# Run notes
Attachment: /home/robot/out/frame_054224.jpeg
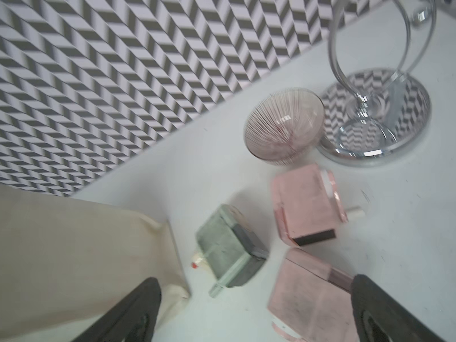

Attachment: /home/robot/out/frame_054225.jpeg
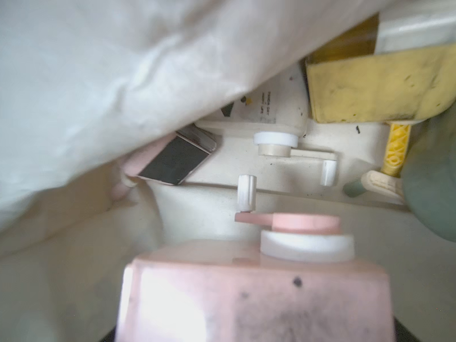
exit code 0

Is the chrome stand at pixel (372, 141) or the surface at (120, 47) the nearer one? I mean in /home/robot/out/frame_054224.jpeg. The chrome stand at pixel (372, 141)
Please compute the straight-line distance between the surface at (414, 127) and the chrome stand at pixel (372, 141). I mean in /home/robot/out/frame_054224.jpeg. 1.8 in
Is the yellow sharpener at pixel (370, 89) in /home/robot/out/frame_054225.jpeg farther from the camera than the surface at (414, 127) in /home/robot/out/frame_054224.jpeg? Nope
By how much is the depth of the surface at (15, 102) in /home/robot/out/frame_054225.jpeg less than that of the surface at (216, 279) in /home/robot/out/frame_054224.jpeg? 6.1 in
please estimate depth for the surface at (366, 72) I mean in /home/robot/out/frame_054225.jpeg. 4.0 in
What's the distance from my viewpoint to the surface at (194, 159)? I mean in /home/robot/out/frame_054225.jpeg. 6.3 in
